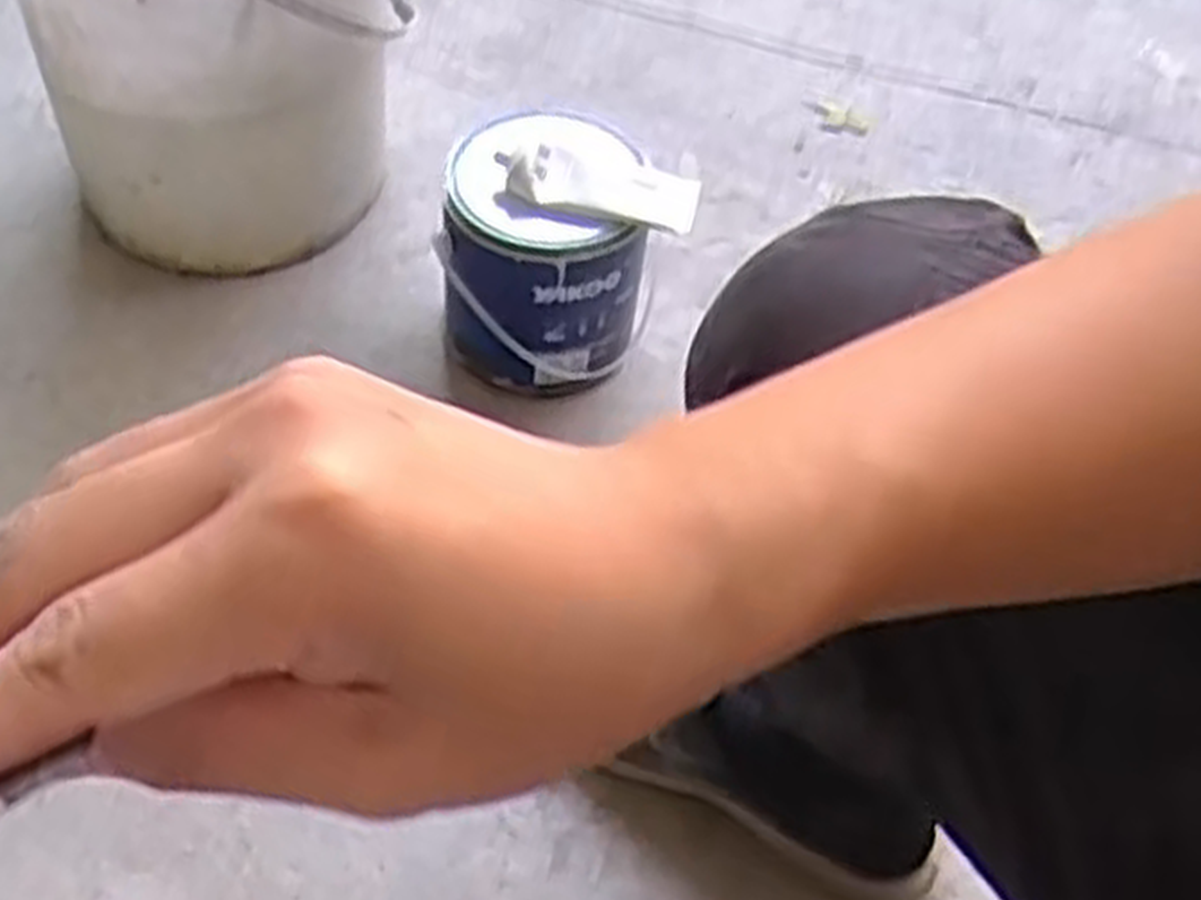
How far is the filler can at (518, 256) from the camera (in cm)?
96.8
